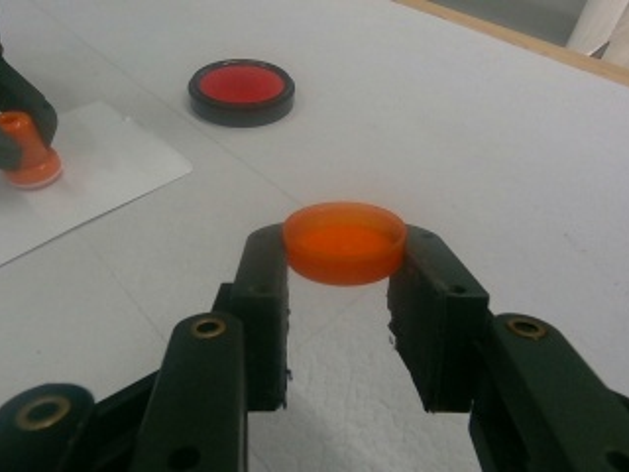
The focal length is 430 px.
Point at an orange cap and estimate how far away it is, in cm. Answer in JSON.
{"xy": [38, 172], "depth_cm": 20.8}
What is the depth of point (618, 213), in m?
0.226
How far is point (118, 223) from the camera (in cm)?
20.1
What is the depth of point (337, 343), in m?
0.163
